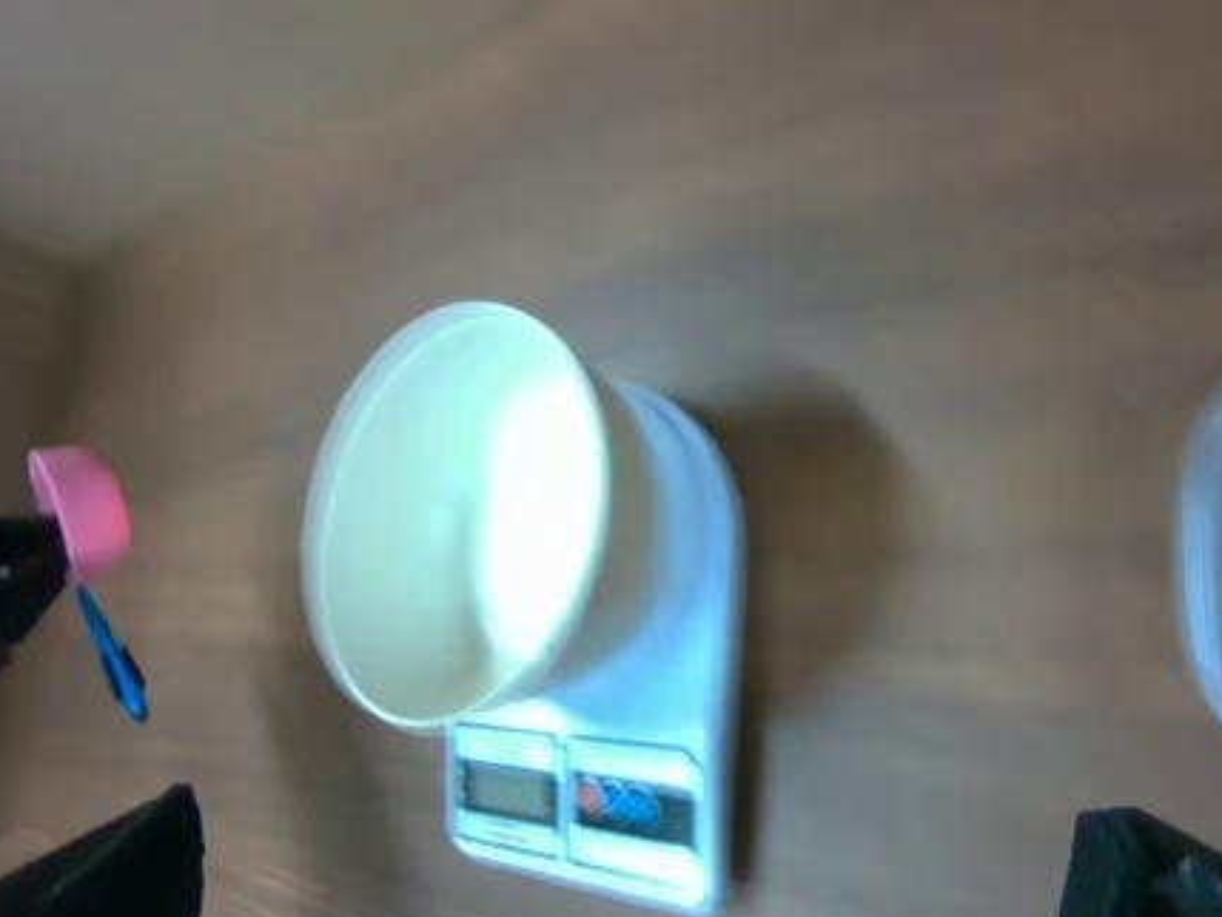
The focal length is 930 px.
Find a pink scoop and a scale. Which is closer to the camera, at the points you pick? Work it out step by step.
Pink scoop: at (72, 474), depth ≈ 50.5 cm
Scale: at (591, 767), depth ≈ 39.6 cm
Comparison: 39.6 < 50.5
Closer: scale
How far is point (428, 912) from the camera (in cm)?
47.1
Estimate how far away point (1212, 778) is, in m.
0.279
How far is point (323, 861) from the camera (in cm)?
53.1
